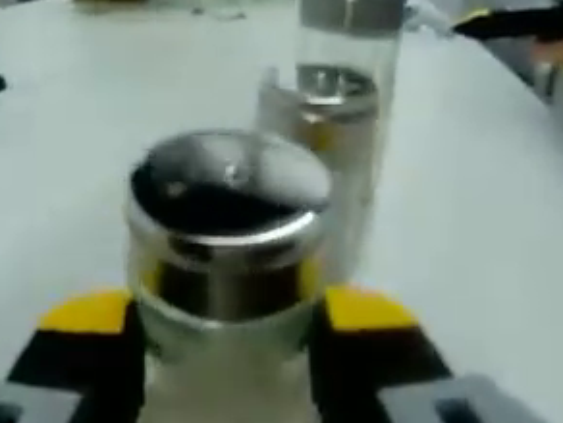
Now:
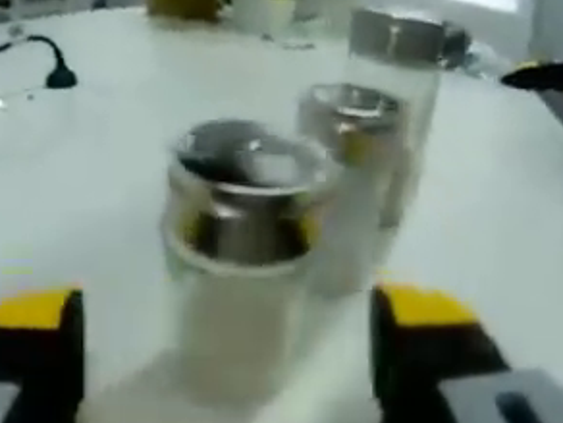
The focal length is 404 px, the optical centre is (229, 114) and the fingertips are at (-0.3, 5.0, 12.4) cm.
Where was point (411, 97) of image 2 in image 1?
[371, 66]
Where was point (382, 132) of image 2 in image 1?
[356, 119]
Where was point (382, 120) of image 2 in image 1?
[353, 106]
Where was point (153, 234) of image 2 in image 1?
[118, 265]
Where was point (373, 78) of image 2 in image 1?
[324, 50]
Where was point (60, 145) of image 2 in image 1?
[1, 154]
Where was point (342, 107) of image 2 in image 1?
[308, 95]
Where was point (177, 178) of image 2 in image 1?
[135, 221]
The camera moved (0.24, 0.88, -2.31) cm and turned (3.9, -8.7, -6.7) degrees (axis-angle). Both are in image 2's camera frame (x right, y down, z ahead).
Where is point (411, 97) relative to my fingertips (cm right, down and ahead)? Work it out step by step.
Match in image 1: (371, 66)
Lens distortion: too large to triangulate
Depth by eye ≈ 19.6 cm
Right of the camera ≈ 9.6 cm
Down from the camera ≈ -0.9 cm
Offset = (right, down, depth) - fingertips = (9.6, -0.9, 19.6) - (-0.3, 5.0, 12.4) = (9.9, -5.9, 7.2) cm
Between the fingers? no
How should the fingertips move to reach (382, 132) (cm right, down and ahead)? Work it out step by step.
Match in image 1: (356, 119)
Lens distortion: too large to triangulate
Depth by eye ≈ 14.5 cm
Right of the camera ≈ 5.8 cm
Down from the camera ≈ 0.7 cm
Offset = (right, down, depth) - fingertips = (5.8, 0.7, 14.5) - (-0.3, 5.0, 12.4) = (6.1, -4.3, 2.1) cm
Between the fingers? no
